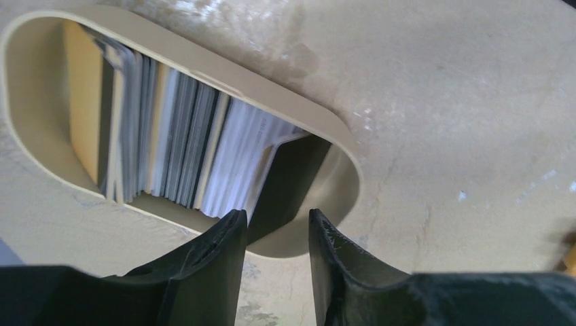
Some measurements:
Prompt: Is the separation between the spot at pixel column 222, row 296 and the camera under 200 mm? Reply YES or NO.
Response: YES

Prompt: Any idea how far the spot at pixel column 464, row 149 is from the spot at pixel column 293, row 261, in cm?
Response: 16 cm

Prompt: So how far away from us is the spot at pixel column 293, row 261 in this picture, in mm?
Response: 263 mm

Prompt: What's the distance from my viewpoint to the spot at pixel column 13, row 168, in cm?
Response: 23 cm

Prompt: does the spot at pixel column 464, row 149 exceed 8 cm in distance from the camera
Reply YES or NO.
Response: YES

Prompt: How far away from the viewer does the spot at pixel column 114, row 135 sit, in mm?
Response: 141 mm

